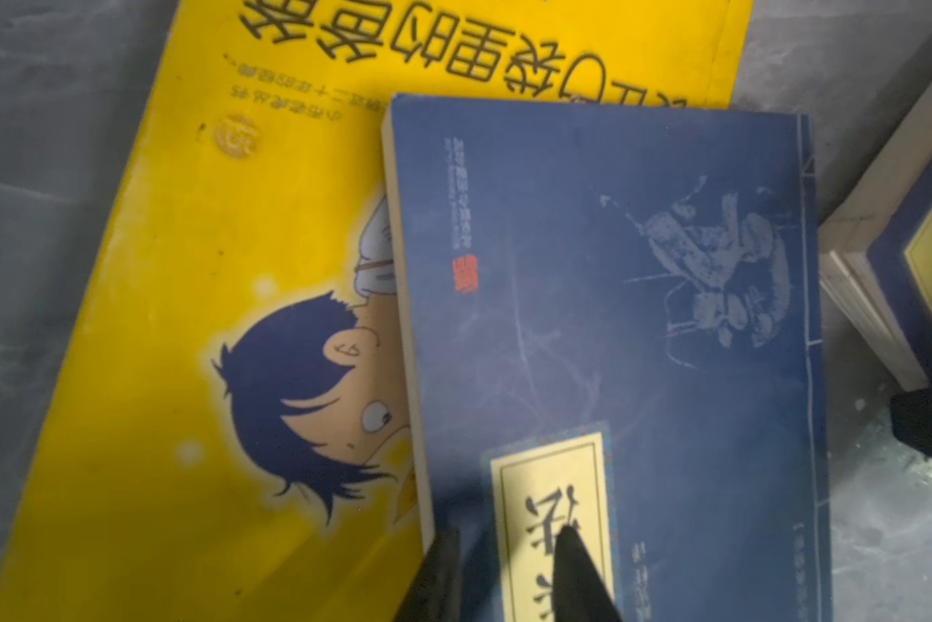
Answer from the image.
**Question:** Which would a vertical shutter slit moving right-to-left across the frame expose last, the yellow cartoon book at x=207, y=308 or the yellow label at x=549, y=502?
**Answer:** The yellow cartoon book

**Question:** If the yellow cartoon book at x=207, y=308 must end up exactly halfway across the photo, which way does it travel, right or left?
**Answer:** Right

**Question:** A graduated filter darkens the photo progressively toward its top edge. Which of the navy book at x=623, y=308 or the yellow label at x=549, y=502 gets darkened more?
**Answer:** The navy book

**Question:** Which image direction, left or right, takes a centred tool toward the navy book at x=623, y=308?
**Answer:** Right

